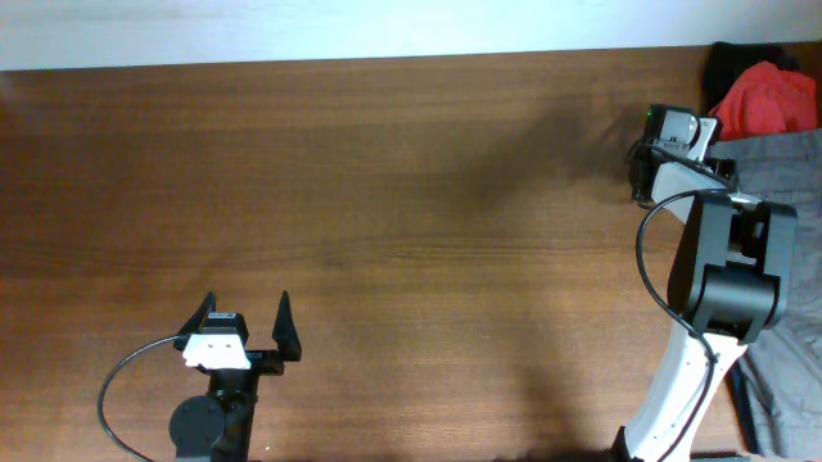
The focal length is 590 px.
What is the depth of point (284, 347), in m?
0.716
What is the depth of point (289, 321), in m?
0.756
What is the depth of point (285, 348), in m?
0.715
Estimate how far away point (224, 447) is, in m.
0.615
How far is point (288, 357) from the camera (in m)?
0.744
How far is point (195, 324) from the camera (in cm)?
72.6
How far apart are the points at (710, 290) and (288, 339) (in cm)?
46.2
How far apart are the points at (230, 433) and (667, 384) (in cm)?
46.7
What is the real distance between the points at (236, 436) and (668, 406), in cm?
46.8
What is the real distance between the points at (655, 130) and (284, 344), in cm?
59.3
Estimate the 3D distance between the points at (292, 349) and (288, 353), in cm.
1.8
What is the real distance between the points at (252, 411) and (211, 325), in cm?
13.9
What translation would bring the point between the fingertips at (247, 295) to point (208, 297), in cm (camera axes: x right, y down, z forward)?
-4.8, 0.1, -0.7
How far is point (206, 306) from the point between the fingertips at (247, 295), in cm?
5.2
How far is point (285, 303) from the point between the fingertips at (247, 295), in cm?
5.6
